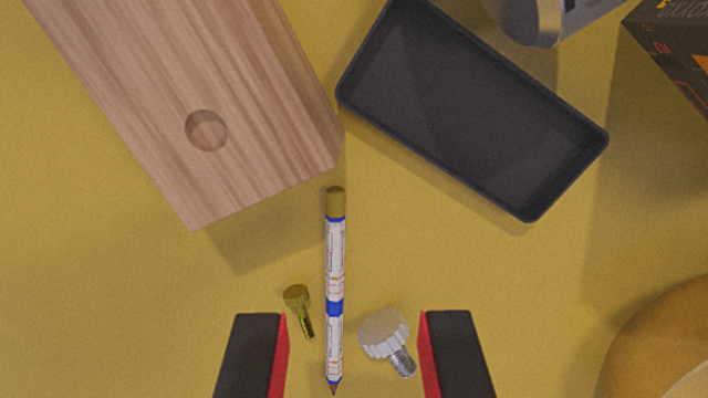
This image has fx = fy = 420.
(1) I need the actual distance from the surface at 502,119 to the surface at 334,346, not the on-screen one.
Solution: around 6.2 inches
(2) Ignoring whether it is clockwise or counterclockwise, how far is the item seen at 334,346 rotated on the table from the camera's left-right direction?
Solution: around 88 degrees
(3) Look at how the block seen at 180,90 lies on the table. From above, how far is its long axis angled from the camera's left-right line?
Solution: around 64 degrees
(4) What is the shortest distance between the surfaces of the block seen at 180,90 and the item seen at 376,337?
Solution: around 4.1 inches
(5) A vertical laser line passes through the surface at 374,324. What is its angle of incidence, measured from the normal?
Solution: around 90 degrees
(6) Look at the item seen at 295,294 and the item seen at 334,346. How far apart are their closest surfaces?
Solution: around 0.3 inches
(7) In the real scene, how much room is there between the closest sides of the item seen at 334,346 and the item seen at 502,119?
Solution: around 1.5 inches
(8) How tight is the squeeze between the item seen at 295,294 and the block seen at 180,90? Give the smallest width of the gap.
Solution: around 2.6 inches
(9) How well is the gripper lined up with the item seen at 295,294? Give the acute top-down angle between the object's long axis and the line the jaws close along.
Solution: around 78 degrees
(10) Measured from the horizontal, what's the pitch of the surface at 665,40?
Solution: around 90 degrees
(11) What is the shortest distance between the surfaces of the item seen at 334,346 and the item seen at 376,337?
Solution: around 0.4 inches
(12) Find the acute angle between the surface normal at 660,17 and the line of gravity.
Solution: around 90 degrees
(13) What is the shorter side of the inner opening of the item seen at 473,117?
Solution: around 2.0 inches
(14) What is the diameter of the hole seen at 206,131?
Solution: around 0.6 inches
